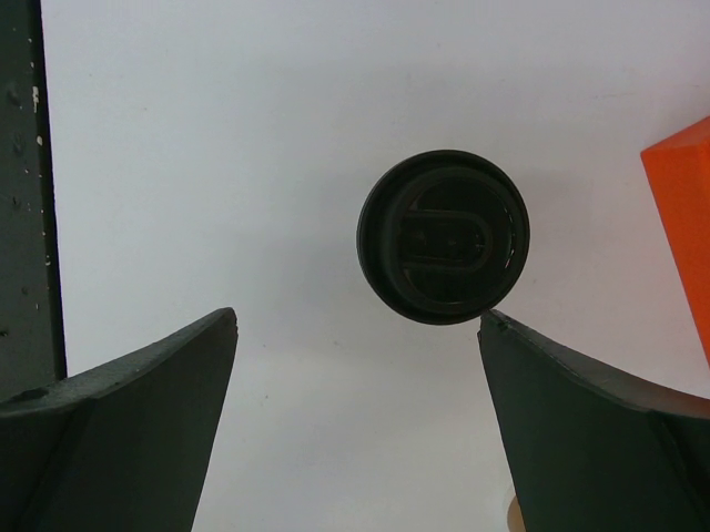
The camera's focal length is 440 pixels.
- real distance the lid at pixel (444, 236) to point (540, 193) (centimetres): 14.8
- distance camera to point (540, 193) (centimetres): 31.7
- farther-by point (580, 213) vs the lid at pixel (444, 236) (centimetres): 11.5
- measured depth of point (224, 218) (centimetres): 29.3
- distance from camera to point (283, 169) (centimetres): 29.2
